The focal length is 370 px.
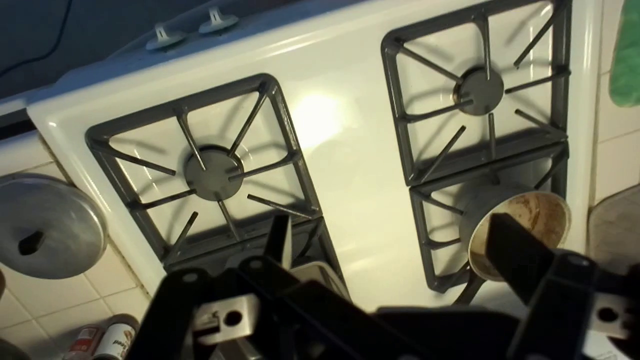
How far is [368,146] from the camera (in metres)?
0.542

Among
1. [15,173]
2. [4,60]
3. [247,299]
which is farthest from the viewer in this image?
[4,60]

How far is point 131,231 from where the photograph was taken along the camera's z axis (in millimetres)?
541

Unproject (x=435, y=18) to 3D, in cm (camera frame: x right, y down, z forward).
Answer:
(14.6, -21.2, 47.4)

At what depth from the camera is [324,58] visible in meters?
0.478

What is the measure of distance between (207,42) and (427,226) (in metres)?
0.439

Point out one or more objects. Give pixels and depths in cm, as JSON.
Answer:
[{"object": "saucepan", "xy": [543, 215], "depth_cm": 57.3}, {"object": "pot lid", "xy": [49, 225], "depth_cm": 49.1}]

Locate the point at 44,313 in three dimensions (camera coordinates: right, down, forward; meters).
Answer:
(-0.438, 0.207, 0.579)

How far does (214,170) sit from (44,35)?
1109mm

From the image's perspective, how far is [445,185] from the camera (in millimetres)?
578

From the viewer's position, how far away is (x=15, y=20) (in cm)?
116.7

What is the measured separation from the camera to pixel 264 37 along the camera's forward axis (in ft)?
1.497

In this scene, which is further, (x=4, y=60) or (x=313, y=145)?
(x=4, y=60)

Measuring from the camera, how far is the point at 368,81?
499 mm

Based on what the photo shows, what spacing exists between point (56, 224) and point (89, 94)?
18.1 centimetres

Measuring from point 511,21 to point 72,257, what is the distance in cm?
68.4

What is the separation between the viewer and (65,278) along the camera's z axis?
530 millimetres

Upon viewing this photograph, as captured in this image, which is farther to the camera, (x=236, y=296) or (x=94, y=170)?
(x=94, y=170)
